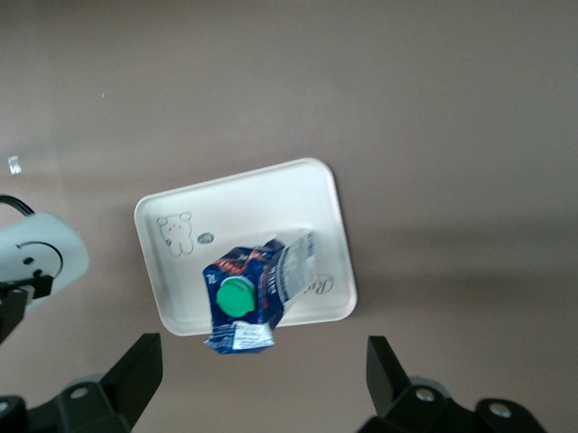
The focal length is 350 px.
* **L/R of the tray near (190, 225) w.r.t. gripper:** Left
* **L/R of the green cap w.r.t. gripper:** Left
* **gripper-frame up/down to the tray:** 0.008 m up
